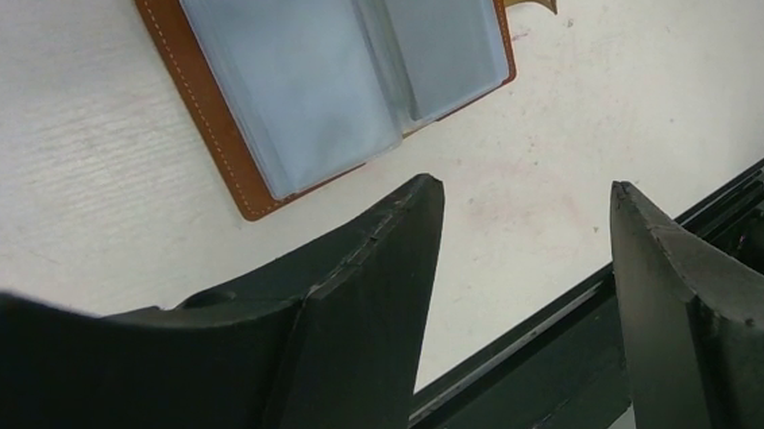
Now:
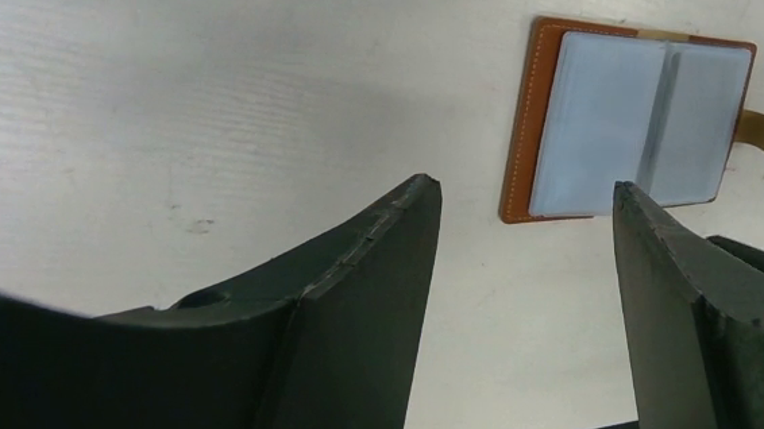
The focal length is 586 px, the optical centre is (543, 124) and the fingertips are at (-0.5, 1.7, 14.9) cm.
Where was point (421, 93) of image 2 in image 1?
[31, 146]
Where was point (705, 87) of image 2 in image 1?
out of view
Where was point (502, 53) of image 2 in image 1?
[116, 51]
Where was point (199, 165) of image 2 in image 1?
out of view
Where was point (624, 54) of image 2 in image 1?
out of view
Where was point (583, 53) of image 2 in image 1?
[223, 4]
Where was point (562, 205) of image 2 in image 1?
[314, 172]
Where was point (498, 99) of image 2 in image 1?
[150, 101]
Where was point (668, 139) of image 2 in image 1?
[405, 41]
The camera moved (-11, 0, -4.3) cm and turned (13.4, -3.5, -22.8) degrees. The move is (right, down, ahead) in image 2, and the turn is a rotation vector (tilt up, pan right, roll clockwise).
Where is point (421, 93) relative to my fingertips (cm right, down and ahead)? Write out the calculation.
Match in image 1: (31, 146)
Lens distortion: small
Without the rotation = (31, 146) rotated by (-13.4, 3.5, 22.8) degrees = (95, 92)
Parallax in x = 95 - 421 = -326 px
Pixels from centre = 95 - 543 = -448 px
Depth = (focal length · move right - pixels from centre · move ahead) / parallax = (586 · (-11) - (-448) · (-4.3)) / (-326) = (-6446 - 1926.4) / (-326) = -8372.4 / (-326) = 25.7 cm
Right of the camera = (x - centre x) · depth / focal length = (421 - 543) · 25.7 / 586 = -5.4 cm
Down from the camera = (y - centre y) · depth / focal length = (93 - 124) · 25.7 / 586 = -1.4 cm
From the fingertips = (right, down, depth) - fingertips = (-5.4, -1.4, 25.7) - (-0.5, 1.7, 14.9) = (-4.9, -3.1, 10.8) cm
Between the fingers? no
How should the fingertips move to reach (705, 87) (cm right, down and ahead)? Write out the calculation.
Match in image 1: out of view, so can't triangulate
Estimated depth ≈ 32.9 cm
Right of the camera = (x - centre x) · depth / focal length = (705 - 543) · 32.9 / 586 = 9.1 cm
Down from the camera = (y - centre y) · depth / focal length = (87 - 124) · 32.9 / 586 = -2.1 cm
From the fingertips = (right, down, depth) - fingertips = (9.1, -2.1, 32.9) - (-0.5, 1.7, 14.9) = (9.6, -3.8, 18.0) cm
Between the fingers? no
